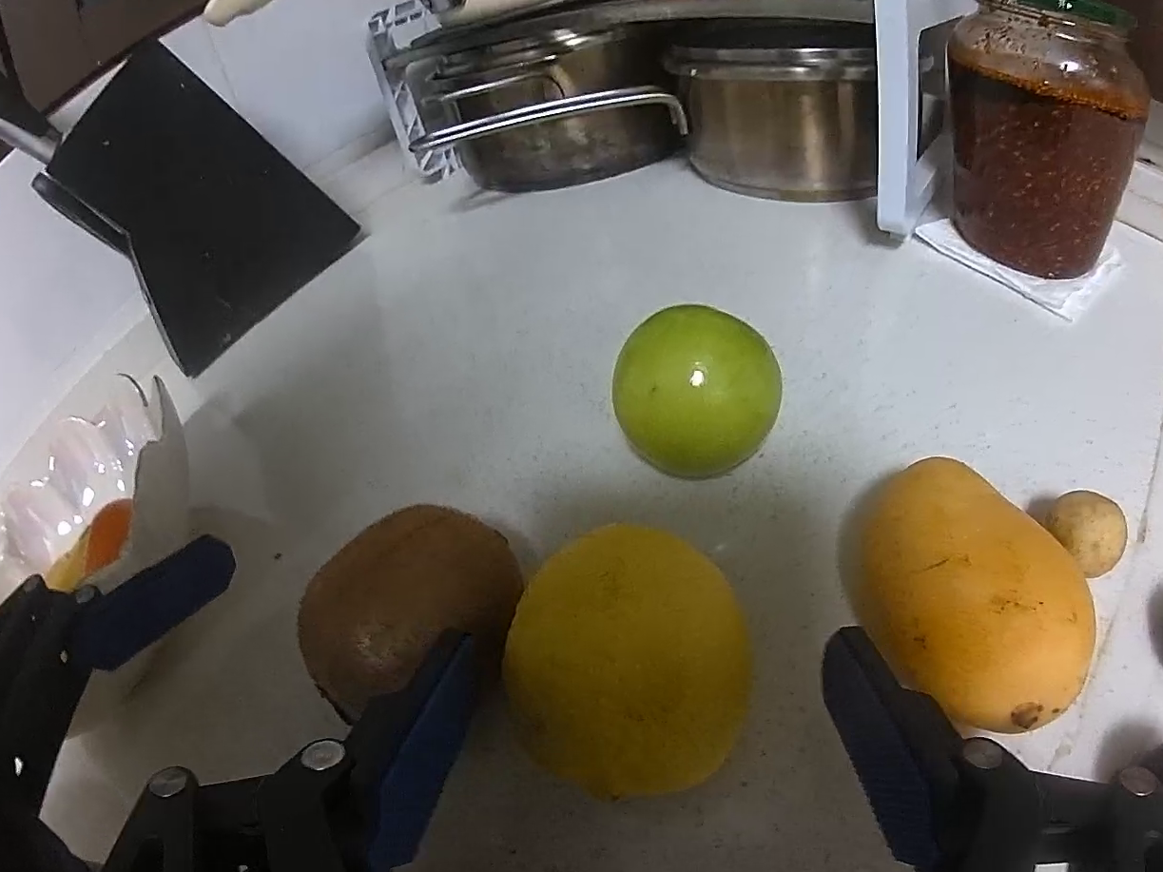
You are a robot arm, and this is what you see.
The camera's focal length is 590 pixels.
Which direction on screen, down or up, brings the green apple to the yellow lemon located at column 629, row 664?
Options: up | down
down
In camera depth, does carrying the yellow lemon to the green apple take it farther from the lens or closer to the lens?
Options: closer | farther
farther
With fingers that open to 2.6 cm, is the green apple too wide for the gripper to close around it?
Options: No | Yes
Yes
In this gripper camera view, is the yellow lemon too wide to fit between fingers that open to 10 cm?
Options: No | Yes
No
